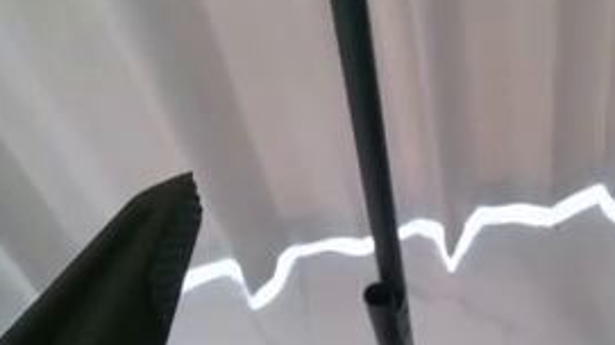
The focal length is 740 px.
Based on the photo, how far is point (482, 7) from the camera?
1.19 m

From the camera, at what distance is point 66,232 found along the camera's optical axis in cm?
148.0

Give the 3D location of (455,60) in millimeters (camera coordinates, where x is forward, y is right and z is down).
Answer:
(1241, 254, -190)

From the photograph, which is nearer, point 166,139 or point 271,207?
point 166,139

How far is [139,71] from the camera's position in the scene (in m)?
1.17

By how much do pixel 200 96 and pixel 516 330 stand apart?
0.71 metres

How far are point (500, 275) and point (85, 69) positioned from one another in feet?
2.77

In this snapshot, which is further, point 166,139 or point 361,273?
point 361,273

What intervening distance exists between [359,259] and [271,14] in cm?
57.1

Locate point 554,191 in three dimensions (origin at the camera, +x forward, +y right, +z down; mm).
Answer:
(1460, 512, 40)

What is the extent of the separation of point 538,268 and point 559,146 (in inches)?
9.91

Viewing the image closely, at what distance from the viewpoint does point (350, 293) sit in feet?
4.84

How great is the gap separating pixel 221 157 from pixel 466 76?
454 millimetres

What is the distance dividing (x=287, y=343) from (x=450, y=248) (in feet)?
1.24

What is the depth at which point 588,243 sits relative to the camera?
143.8cm

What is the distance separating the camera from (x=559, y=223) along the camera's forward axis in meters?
1.49

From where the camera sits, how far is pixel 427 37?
1172mm

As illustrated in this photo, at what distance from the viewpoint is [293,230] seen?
1536 mm

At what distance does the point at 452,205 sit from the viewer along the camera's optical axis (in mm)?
1422

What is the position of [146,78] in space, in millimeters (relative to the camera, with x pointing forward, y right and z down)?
(1173, -237, -140)
